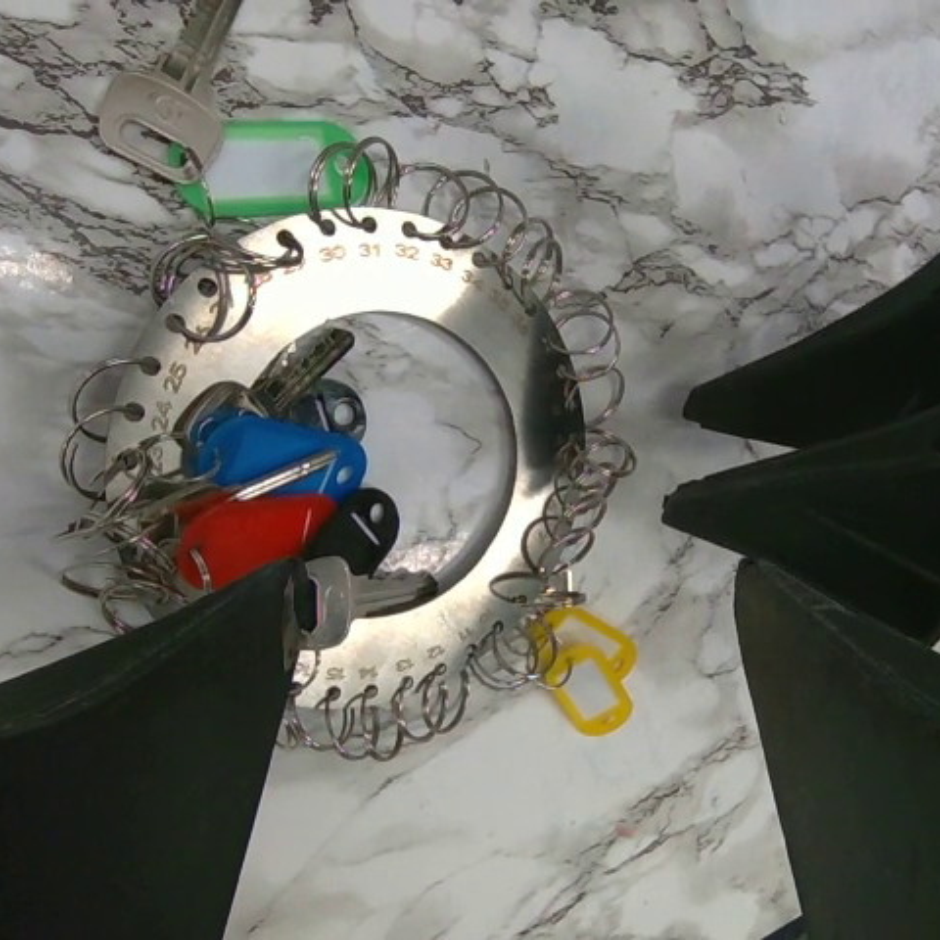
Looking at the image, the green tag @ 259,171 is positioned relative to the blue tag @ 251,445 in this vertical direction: up.
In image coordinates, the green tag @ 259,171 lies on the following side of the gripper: left.
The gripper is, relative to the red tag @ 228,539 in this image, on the right.
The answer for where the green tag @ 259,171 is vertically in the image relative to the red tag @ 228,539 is up.
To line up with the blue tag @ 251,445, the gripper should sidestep left.
